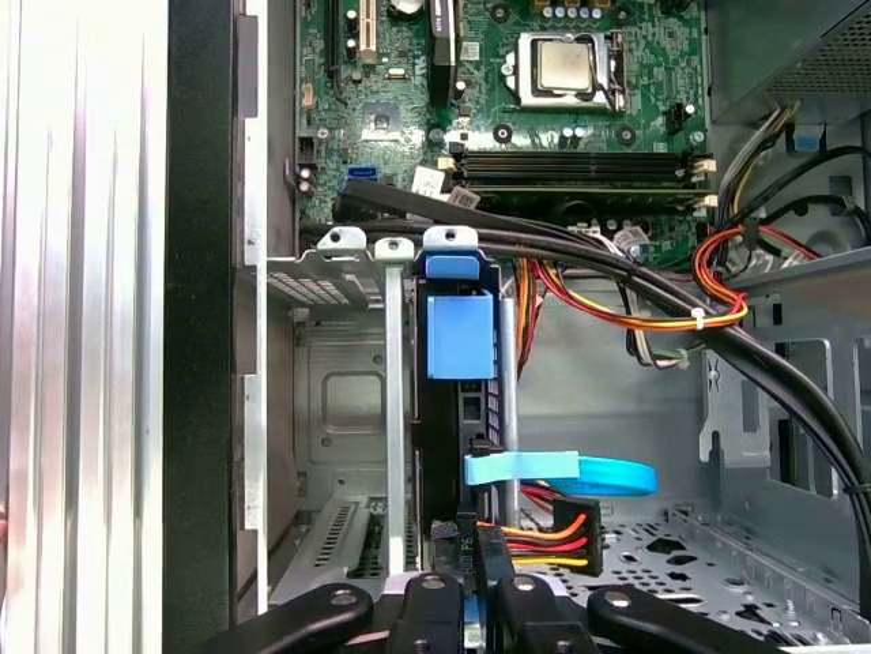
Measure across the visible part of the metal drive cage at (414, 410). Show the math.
Real size ≈ 9.0 cm
Edge pixels: (379, 241), (438, 519)
Apparent size = √((438 − 379)² + (519 − 241)²) = 284 px
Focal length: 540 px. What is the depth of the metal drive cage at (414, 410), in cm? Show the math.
Depth = focal length × real size ÷ apparent size = 540 × 9.0 ÷ 284 = 17.1 cm
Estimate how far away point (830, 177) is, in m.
0.335
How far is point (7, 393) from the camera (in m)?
0.312
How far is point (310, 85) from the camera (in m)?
0.312
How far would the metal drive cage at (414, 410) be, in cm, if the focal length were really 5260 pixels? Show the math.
Depth = focal length × real size ÷ apparent size = 5260 × 9.0 ÷ 284 = 166.7 cm
